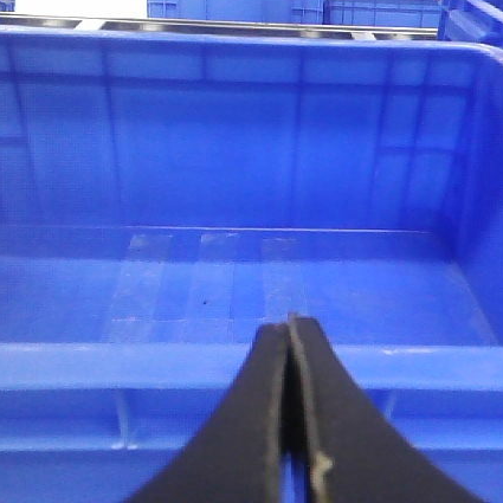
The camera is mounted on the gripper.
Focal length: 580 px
### Give the pixel coordinates of a blue box. Don't guess: give "NOT_FOUND" if it isn't shown.
<200, 365>

